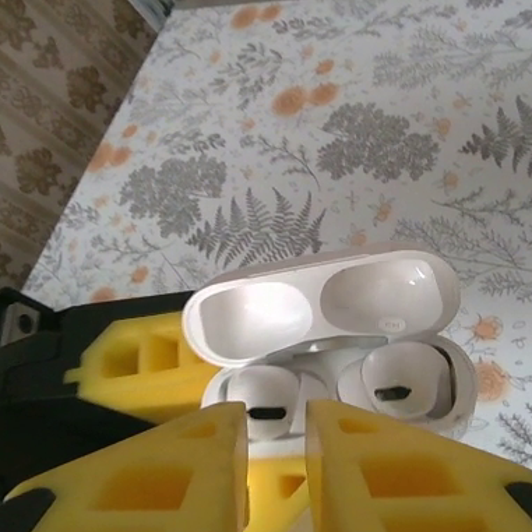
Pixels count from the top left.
Find the distance between the white stemmed earbud at (267, 388) and the camera. Report lengths in mm. about 112 mm
How would the gripper need to translate, in its own coordinates, for its tips to touch the charging case at (310, 314)? Report lengths in mm. right 8 mm, then up 3 mm, then forward 28 mm
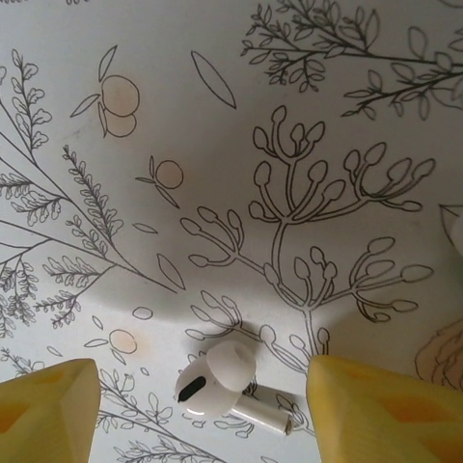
Find the distance between the white stemmed earbud at (211, 385) and the camera. Report lengths in mm. about 94 mm
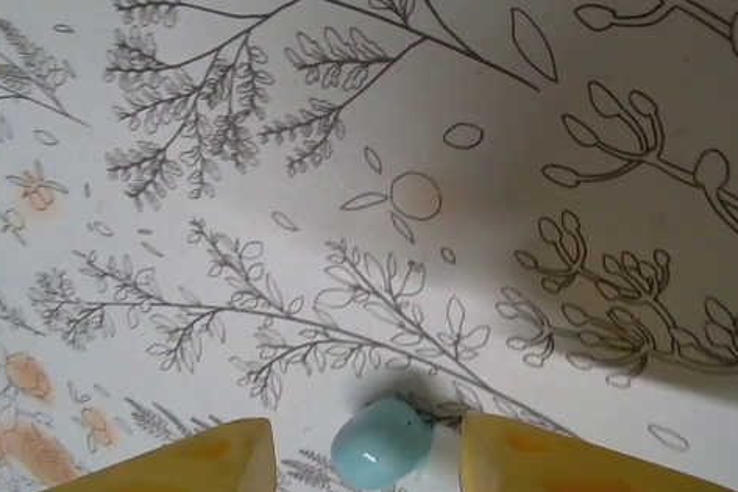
Find the distance between the teal earbud at (384, 439) and the camera. Report lengths in mm. about 116 mm
